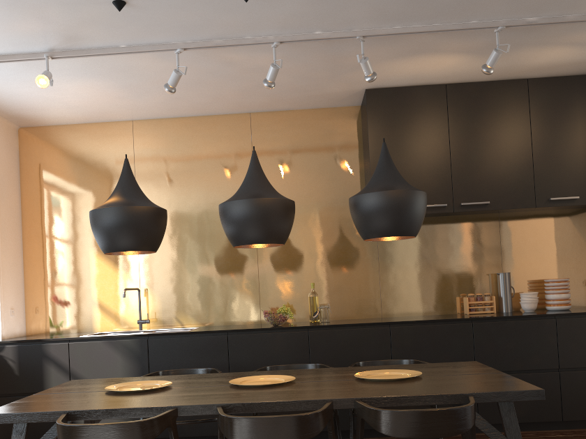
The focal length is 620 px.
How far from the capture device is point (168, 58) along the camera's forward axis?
431 cm

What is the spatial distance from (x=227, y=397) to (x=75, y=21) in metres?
2.36

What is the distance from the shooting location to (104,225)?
10.4ft

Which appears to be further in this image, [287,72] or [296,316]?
[296,316]

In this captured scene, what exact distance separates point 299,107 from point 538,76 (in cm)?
198

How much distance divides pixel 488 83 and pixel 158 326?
137 inches

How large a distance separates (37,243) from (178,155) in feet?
4.95

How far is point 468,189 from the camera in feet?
16.5

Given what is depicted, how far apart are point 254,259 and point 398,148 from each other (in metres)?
1.57

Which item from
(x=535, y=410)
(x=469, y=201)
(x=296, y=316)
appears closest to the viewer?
(x=535, y=410)

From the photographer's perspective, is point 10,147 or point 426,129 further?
point 10,147

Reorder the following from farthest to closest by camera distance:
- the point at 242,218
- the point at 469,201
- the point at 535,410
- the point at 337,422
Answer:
1. the point at 469,201
2. the point at 535,410
3. the point at 337,422
4. the point at 242,218

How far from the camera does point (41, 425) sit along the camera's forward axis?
4.68 meters

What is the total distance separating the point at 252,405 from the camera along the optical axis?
2.65 m

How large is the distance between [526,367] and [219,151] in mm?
3146

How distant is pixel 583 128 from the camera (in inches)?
200

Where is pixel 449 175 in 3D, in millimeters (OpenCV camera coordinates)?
(1265, -348, 5060)

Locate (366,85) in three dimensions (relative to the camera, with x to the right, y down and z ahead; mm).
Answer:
(591, -1075, 5096)

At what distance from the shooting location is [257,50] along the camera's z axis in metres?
4.26

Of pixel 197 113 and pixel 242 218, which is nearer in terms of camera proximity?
pixel 242 218

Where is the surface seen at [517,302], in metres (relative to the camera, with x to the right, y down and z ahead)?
(1.96, 0.72, 5.39)

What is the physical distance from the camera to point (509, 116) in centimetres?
510

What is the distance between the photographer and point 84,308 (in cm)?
549
